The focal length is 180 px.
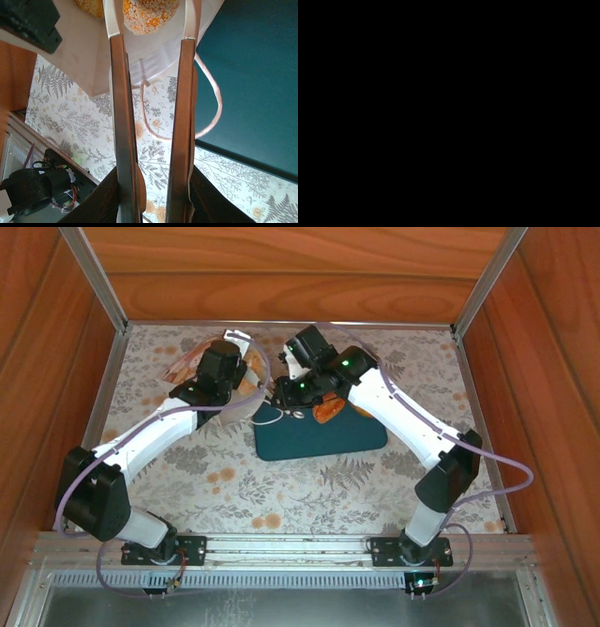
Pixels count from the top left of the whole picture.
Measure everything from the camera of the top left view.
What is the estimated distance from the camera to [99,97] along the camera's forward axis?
1.358ft

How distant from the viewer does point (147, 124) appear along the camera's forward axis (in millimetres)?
356

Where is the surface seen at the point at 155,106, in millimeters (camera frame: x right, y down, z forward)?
(11, -13, 349)

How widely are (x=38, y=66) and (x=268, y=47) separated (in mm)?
550

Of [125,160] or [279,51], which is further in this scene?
[279,51]

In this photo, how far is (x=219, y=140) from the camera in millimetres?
295

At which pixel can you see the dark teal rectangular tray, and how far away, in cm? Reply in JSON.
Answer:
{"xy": [251, 69], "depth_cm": 26.6}

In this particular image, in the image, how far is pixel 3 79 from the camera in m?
0.533

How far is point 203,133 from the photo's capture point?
0.974 ft

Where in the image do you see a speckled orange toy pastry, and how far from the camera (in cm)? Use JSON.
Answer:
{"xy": [145, 21], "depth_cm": 15.3}

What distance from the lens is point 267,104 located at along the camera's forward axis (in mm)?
259

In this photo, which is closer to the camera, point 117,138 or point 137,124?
point 117,138

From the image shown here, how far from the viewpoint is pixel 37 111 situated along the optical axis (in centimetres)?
52.7

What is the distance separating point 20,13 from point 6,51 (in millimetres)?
550

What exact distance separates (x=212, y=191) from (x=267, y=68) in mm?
258

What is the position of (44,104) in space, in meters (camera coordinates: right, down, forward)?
(-0.300, -0.024, 0.511)

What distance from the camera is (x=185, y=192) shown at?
7.7cm

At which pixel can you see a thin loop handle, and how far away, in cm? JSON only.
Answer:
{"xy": [212, 107], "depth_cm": 29.6}

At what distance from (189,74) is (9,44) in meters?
0.614

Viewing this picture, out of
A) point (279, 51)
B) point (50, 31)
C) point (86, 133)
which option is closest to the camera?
point (50, 31)
